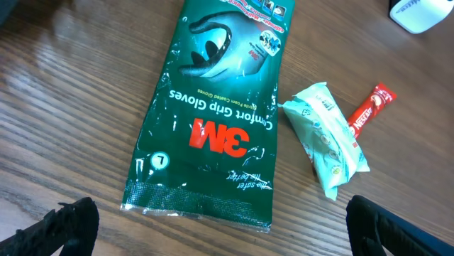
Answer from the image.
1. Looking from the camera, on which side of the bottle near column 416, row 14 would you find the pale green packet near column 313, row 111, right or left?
Left
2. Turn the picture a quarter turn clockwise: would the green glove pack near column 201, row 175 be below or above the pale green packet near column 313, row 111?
Above
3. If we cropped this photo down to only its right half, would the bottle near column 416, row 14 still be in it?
Yes
